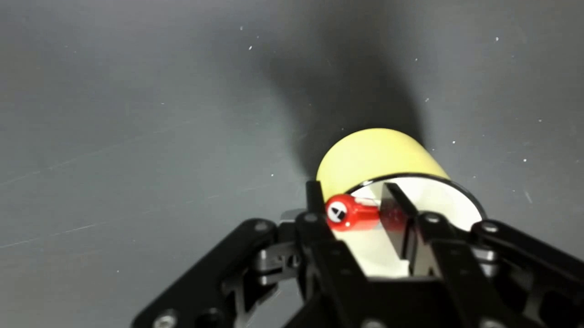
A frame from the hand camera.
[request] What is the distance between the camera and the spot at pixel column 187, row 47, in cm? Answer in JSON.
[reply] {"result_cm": 22.3}
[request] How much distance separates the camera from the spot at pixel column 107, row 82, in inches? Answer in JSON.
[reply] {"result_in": 9.3}
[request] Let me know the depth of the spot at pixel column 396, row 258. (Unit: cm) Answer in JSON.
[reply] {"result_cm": 19.2}
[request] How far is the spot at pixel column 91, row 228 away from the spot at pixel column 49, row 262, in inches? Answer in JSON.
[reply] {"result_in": 2.6}
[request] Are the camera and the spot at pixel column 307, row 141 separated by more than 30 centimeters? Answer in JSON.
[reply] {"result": false}
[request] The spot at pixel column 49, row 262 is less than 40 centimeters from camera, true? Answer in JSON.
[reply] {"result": true}
